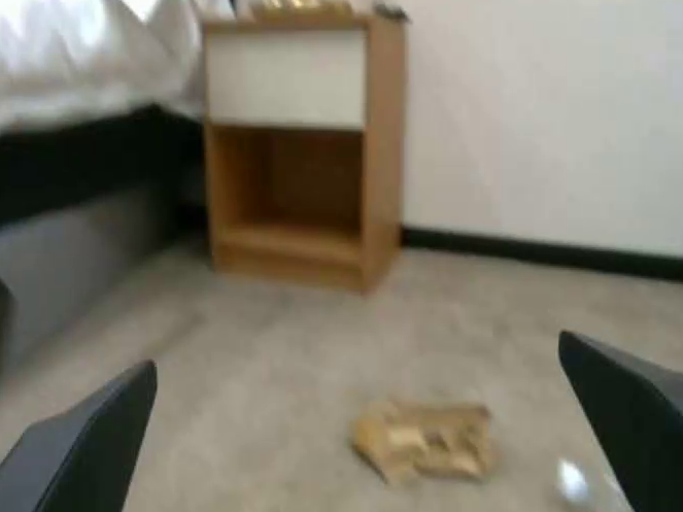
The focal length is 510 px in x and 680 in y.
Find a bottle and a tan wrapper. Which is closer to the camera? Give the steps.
Bottle: at (586, 489), depth: about 57.7 cm
Tan wrapper: at (423, 440), depth: about 64.7 cm
Depths: 57.7 < 64.7
Closer: bottle
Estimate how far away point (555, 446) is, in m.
0.695
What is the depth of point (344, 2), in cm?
110.4
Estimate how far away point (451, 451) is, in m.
0.646
